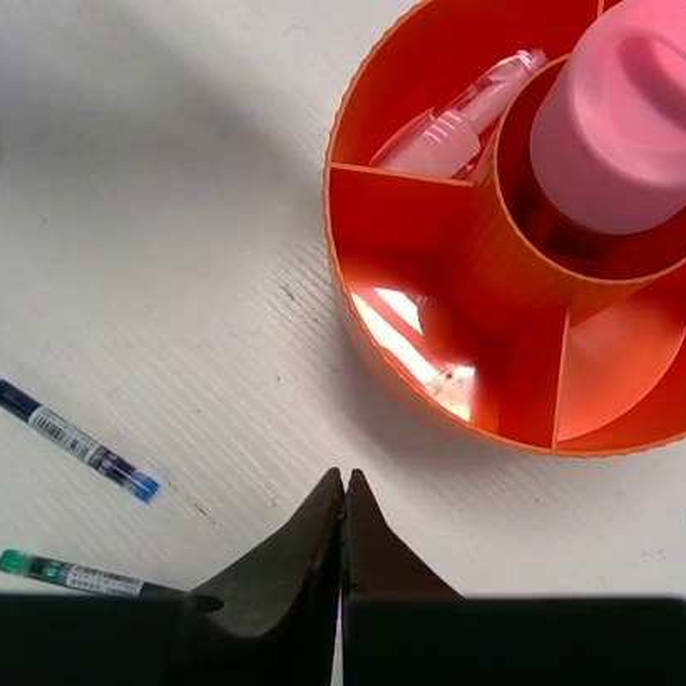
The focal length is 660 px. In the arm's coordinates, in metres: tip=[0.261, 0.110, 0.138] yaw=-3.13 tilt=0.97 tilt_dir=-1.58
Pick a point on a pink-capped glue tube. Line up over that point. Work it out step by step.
Pink-capped glue tube: pixel (656, 107)
Going straight down, the gripper lands at: (346, 476)
Error right in the image ≈ 0.060 m
Error up in the image ≈ 0.074 m
Image right, in the arm's axes = (cos(yaw), sin(yaw)) = (cos(-3.13), sin(-3.13)) = (-1.000, -0.012)
Image up, in the arm's axes = (-sin(yaw), cos(yaw)) = (0.012, -1.000)
Move = error right * image right + error up * image up = 0.060 * (-1.000, -0.012) + 0.074 * (0.012, -1.000) = (-0.059, -0.075) m
New position = tip + move = (0.261, 0.110) + (-0.059, -0.075) = (0.202, 0.035) m
Length of the move = sqrt((-0.059)^2 + (-0.075)^2) = 0.095 m
Lined up before the move (within 0.02 m)? 0.095 >= 0.02, so no
